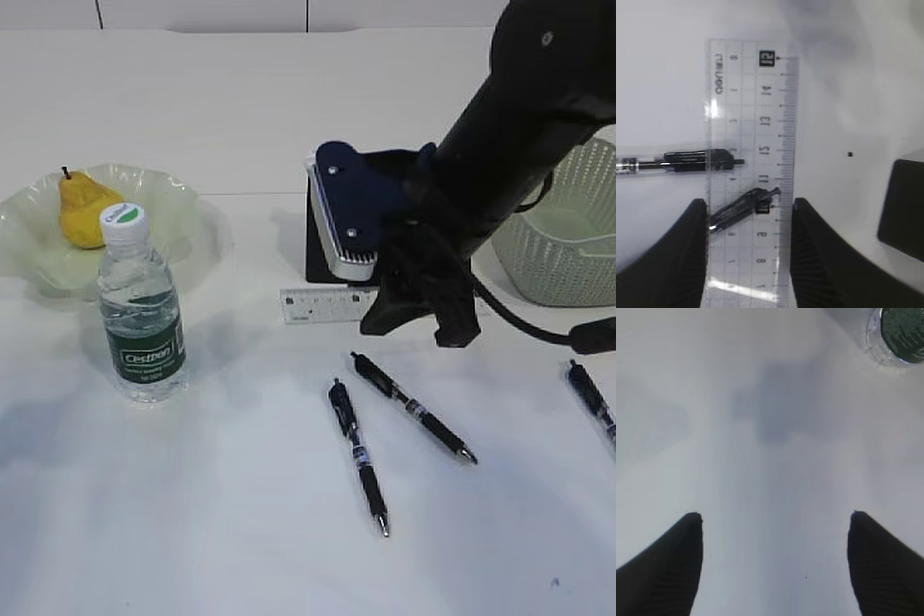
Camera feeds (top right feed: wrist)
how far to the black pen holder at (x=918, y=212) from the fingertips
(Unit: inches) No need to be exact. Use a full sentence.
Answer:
Measured at the fingertips, my distance to the black pen holder at (x=918, y=212) is 7 in.
